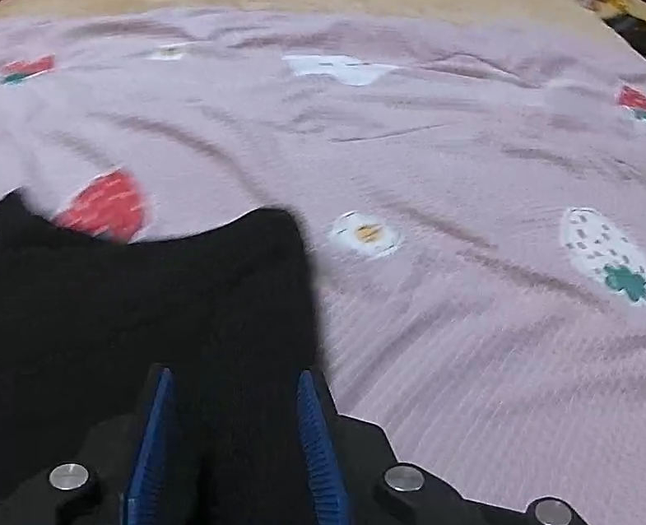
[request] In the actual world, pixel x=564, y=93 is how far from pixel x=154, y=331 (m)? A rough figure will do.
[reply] 0.40 meters
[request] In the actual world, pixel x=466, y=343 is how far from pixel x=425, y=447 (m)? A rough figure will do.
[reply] 0.05 meters
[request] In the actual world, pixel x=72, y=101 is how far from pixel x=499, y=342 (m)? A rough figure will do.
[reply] 0.34 meters
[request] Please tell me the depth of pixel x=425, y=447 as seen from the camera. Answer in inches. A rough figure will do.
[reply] 7 inches
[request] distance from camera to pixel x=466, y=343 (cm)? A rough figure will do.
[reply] 21 centimeters
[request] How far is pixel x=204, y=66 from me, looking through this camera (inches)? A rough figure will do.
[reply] 15 inches
